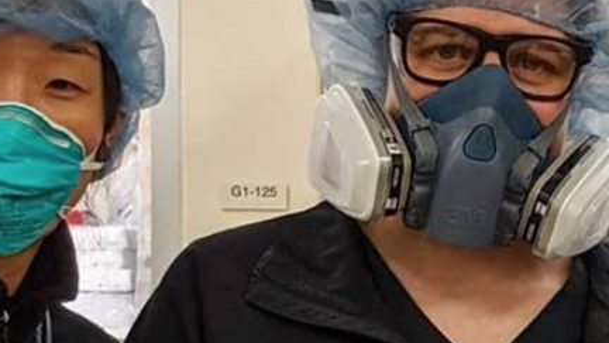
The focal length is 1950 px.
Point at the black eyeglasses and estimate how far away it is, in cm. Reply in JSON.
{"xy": [474, 47], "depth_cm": 131.4}
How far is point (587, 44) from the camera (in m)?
1.351
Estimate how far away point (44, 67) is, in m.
1.369
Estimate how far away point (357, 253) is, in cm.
132.1
